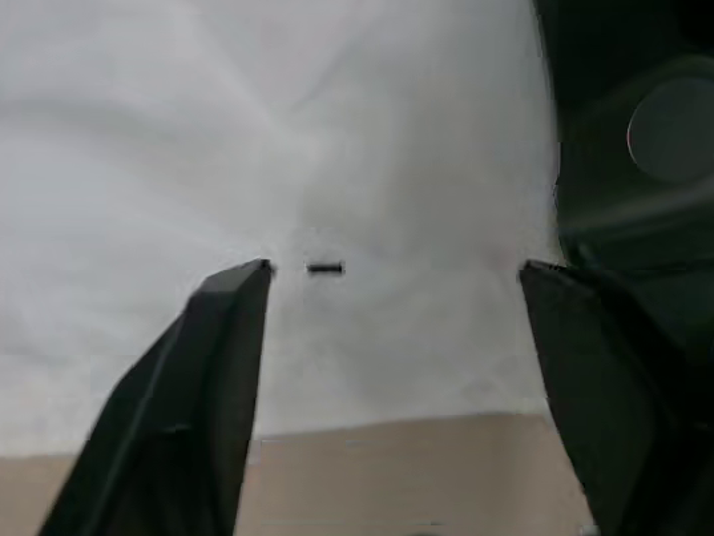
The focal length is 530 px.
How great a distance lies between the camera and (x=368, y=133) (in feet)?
0.561

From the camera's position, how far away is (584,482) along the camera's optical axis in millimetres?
78

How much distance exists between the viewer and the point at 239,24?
6.94 inches

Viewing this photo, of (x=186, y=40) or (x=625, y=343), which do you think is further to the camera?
(x=186, y=40)

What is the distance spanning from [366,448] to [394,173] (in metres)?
0.090

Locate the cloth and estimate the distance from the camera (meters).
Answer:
(254, 101), 0.176 meters

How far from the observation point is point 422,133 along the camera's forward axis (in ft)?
0.554

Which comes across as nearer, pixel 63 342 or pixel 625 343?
pixel 625 343

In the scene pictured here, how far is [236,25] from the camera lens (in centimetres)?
17.6

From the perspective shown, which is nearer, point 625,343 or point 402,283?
point 625,343

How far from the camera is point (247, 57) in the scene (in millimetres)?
176

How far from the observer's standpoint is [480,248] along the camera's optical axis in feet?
0.547

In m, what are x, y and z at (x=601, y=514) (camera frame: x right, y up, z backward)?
(0.034, -0.035, -0.074)

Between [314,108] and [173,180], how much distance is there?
55 mm

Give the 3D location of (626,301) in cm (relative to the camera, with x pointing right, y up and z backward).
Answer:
(4.0, -0.5, -7.7)

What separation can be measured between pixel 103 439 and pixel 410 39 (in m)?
0.151

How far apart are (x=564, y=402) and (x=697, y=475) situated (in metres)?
0.022

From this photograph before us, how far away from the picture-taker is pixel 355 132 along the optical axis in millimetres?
171
